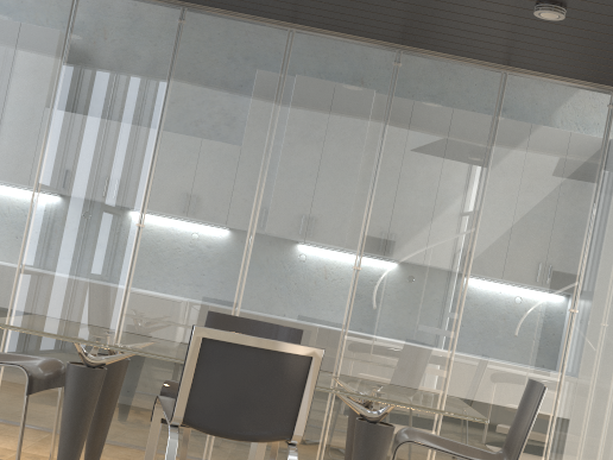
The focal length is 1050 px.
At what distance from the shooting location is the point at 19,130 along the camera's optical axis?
6421 millimetres

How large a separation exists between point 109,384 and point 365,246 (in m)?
1.86

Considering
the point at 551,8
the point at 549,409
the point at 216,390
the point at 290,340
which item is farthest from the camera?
the point at 549,409

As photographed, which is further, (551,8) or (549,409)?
(549,409)

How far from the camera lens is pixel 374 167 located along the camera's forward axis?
6373 millimetres

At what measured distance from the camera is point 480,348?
6.36 metres

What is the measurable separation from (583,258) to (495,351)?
77cm

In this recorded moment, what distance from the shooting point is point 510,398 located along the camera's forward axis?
632 cm

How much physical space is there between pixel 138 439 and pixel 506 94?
10.0 feet

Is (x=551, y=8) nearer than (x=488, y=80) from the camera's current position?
Yes

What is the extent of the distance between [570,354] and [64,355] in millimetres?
3047

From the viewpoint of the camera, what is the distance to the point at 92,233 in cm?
637

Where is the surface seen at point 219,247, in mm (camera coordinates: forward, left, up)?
(6387, 529, -109)

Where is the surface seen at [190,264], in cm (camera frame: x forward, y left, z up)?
(637, 70, -21)

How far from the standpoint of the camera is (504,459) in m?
5.07

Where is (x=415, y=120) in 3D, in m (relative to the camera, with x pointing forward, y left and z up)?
(6.41, -0.66, 0.66)

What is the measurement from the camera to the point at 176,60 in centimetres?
641

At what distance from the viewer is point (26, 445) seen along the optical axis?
579 cm

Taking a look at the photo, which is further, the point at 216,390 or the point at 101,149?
the point at 101,149

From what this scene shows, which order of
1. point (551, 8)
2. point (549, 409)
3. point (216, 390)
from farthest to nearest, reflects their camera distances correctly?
point (549, 409) > point (551, 8) > point (216, 390)

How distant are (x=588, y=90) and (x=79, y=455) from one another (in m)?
3.73

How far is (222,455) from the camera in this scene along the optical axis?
6.32 m

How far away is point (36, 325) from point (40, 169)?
1.82 meters
